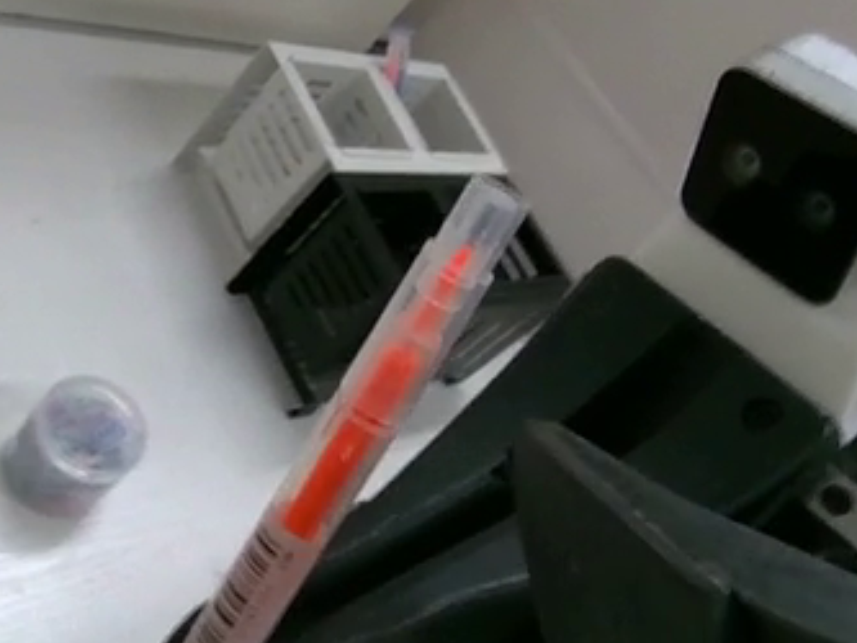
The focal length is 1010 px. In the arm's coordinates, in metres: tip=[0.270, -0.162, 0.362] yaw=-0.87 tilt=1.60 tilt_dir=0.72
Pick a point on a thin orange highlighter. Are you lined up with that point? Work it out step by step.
Thin orange highlighter: pixel (449, 276)
Spot straight below the gripper: (243, 440)
Error right in the image ≈ 0.006 m
Error up in the image ≈ 0.002 m
Image right, in the arm's axes = (cos(yaw), sin(yaw)) = (cos(-0.87), sin(-0.87)) = (0.645, -0.764)
Image up, in the arm's axes = (-sin(yaw), cos(yaw)) = (0.764, 0.645)
Move = error right × image right + error up × image up = 0.006 × (0.645, -0.764) + 0.002 × (0.764, 0.645) = (0.005, -0.003) m
New position = tip + move = (0.270, -0.162) + (0.005, -0.003) = (0.275, -0.165) m
Length of the move = √(0.005² + (-0.003)²) = 0.006 m
Lined up (within 0.02 m)? 0.006 < 0.02, so yes
